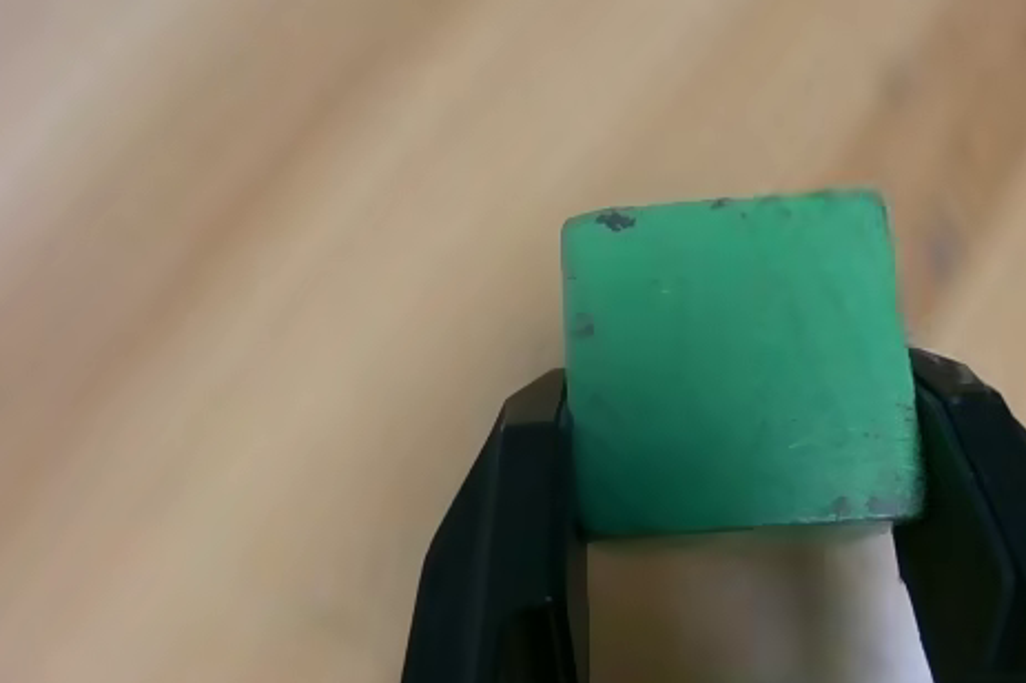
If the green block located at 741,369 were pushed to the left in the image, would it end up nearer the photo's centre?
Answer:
yes
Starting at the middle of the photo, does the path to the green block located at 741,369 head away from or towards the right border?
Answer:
towards
